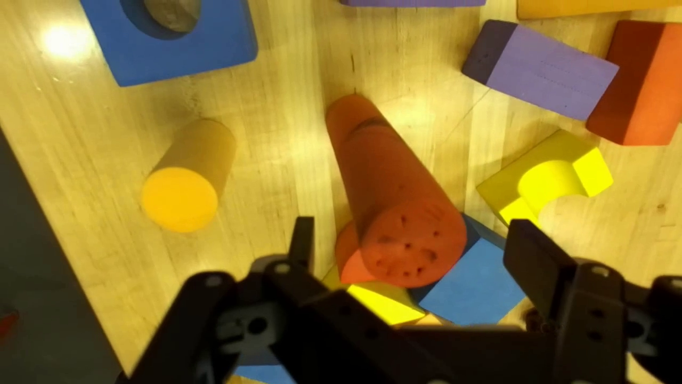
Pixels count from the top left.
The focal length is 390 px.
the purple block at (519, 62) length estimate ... 0.084 m
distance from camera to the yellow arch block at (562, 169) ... 0.274 m
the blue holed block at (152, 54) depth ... 0.200 m
